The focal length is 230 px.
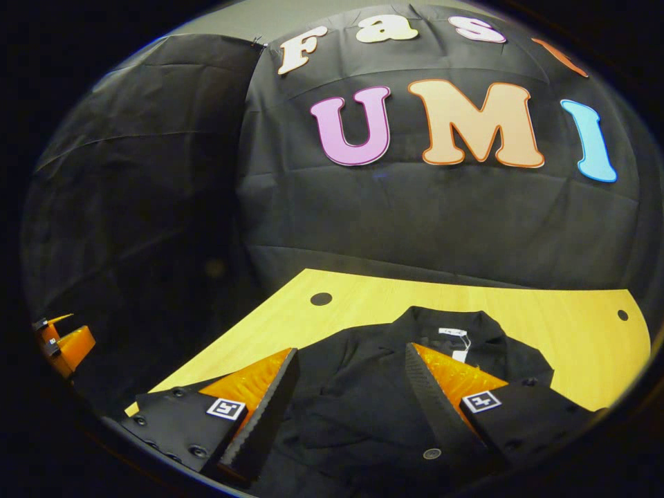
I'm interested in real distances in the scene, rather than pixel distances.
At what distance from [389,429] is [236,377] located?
230 millimetres

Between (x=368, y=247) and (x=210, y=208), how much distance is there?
67.3 cm

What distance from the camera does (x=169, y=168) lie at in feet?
2.13

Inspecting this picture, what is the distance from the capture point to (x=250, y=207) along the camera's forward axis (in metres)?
0.98

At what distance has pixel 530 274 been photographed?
47.4 centimetres

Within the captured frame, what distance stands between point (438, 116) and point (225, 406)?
727 mm

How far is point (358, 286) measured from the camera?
0.59m

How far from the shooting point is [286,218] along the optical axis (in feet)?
2.97

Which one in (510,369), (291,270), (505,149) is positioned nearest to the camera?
(510,369)

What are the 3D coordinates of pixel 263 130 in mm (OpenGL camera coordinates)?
(-289, 572, -811)

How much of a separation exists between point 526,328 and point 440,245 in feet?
1.25

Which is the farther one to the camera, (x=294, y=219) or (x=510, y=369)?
(x=294, y=219)

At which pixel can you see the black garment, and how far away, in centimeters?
(377, 387), 26.5 centimeters

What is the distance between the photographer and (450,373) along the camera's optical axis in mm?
88

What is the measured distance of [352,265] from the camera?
820mm

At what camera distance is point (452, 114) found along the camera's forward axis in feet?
1.50

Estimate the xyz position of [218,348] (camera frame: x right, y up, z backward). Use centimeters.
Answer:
(-24.2, -22.6, -38.8)

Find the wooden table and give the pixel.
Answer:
(543, 311)

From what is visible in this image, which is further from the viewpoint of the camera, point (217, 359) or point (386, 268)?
point (386, 268)
